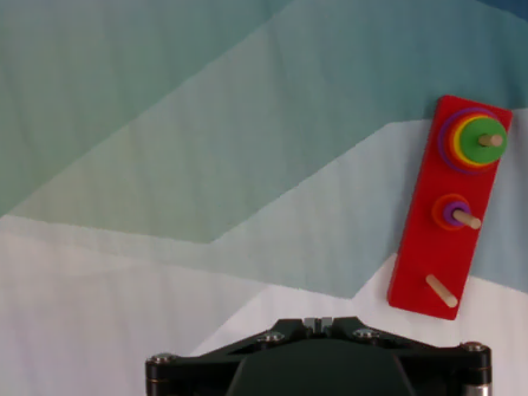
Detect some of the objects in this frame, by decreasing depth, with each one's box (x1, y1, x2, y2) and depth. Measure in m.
- red wooden peg board: [387, 96, 513, 320]; 0.438 m
- orange ring: [431, 194, 467, 231]; 0.428 m
- purple ring: [442, 201, 471, 227]; 0.414 m
- green ring: [458, 117, 507, 164]; 0.400 m

